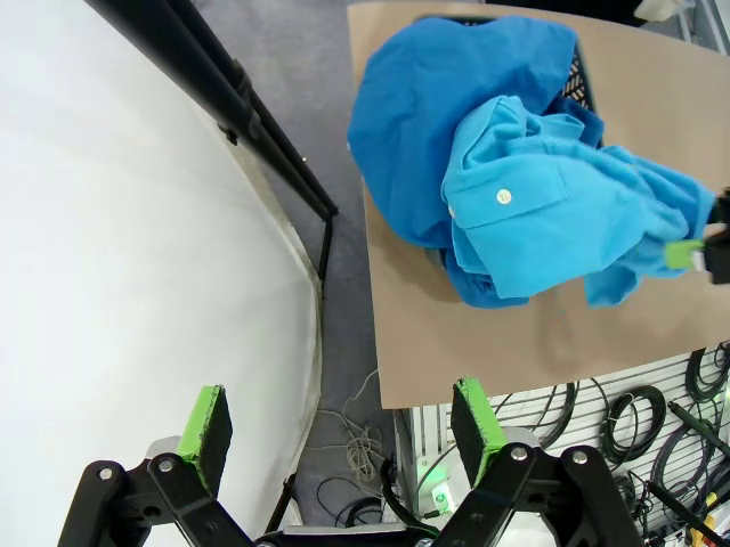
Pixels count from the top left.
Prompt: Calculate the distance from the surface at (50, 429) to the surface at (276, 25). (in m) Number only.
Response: 1.56

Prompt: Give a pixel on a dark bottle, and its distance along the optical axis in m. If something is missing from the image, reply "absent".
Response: absent

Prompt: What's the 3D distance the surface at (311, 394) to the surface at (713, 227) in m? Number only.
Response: 1.28

